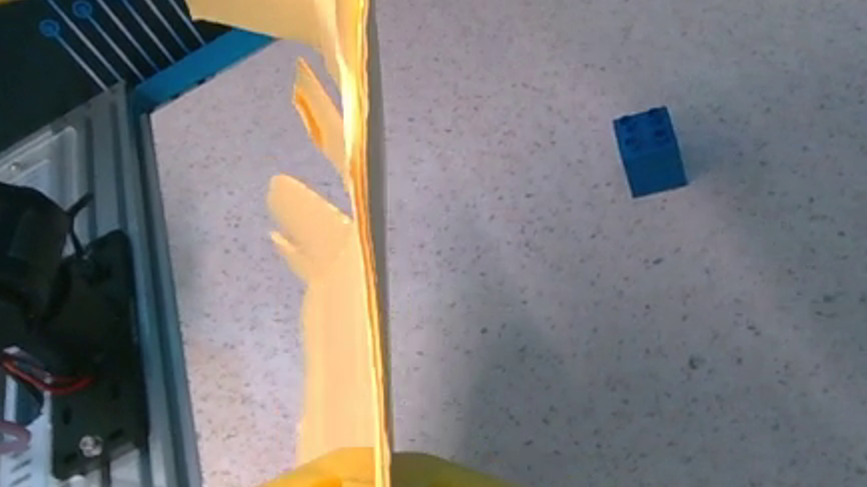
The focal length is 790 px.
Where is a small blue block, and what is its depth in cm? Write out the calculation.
Location: (644, 136)
Opposite edges: (640, 114), (661, 191)
Size in pixels = √((661 - 640)² + (191 - 114)²) = 80 px
True size ≈ 4.8 cm
Depth = focal length · true size / size in pixels = 790 · 4.8 / 80 = 47.4 cm
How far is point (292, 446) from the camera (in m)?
0.458
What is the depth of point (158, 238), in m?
0.622
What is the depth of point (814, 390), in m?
0.364
